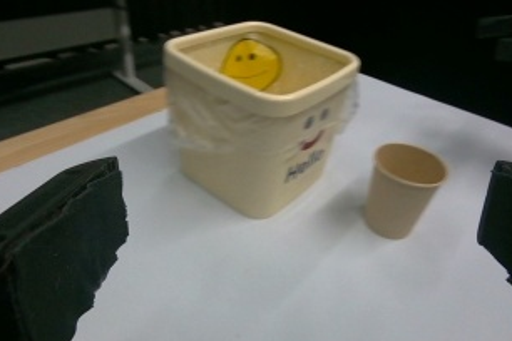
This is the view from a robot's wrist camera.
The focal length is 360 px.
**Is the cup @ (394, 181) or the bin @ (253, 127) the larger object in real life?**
bin

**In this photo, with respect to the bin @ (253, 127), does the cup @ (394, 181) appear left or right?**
right

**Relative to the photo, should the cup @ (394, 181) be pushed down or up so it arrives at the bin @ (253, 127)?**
up

